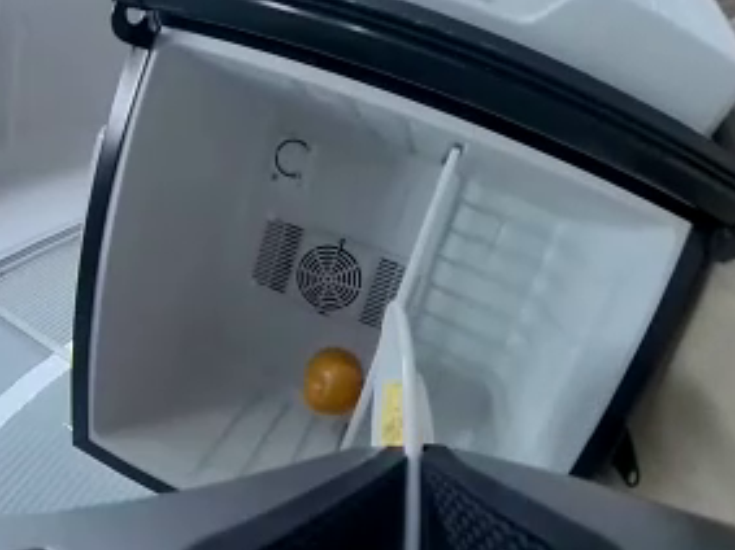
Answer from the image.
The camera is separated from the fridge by twenty-three centimetres.
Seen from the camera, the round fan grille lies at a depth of forty-eight centimetres.
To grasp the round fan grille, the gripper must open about eight centimetres.
